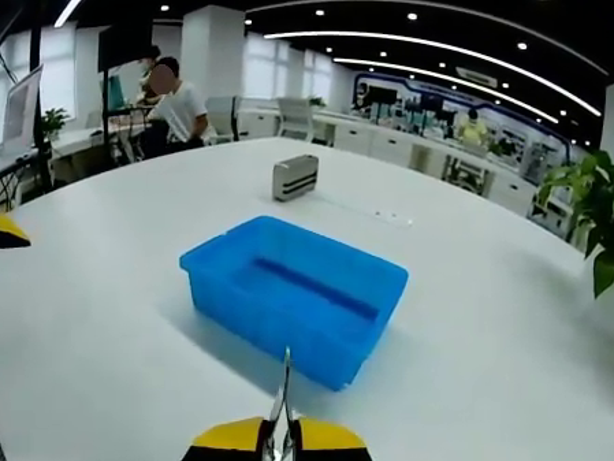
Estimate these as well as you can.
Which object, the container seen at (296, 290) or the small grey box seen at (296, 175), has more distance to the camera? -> the small grey box
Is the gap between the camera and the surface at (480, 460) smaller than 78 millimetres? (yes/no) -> no
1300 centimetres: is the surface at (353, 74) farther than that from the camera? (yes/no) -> no
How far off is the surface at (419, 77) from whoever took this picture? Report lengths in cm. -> approx. 479.7 centimetres
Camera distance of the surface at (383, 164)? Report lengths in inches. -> approx. 36.9 inches
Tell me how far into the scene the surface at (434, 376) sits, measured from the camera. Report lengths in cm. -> approx. 21.0 centimetres
